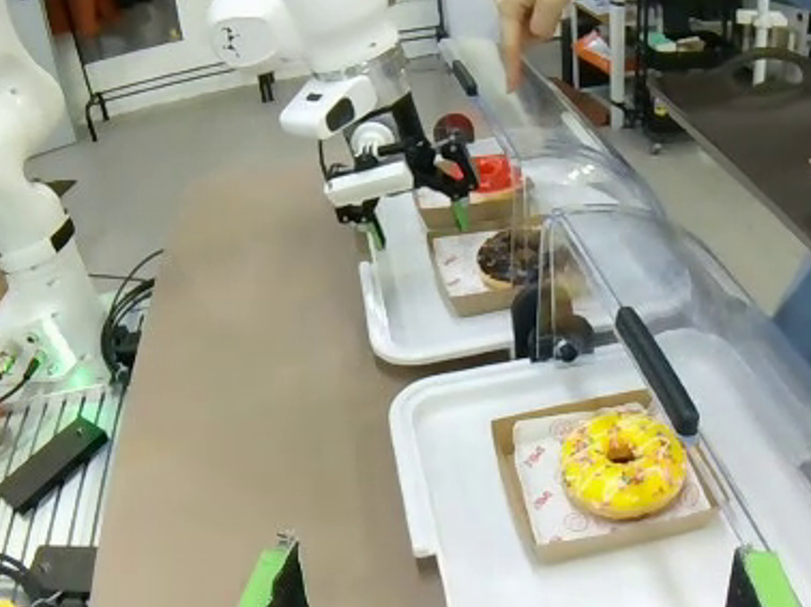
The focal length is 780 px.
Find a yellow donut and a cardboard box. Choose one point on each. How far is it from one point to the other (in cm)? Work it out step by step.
Yellow donut: pixel (621, 462), depth ≈ 56.4 cm
Cardboard box: pixel (573, 537), depth ≈ 53.8 cm
Difference across the image ≈ 6.2 cm
Depth difference = 56.4 - 53.8 = 2.6 cm
Total distance = sqrt(difference across the image^2 + depth difference^2) = sqrt(6.2^2 + 2.6^2) = 6.7 cm
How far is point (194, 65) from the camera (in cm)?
385.7
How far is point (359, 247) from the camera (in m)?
0.88
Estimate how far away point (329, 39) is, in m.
0.64
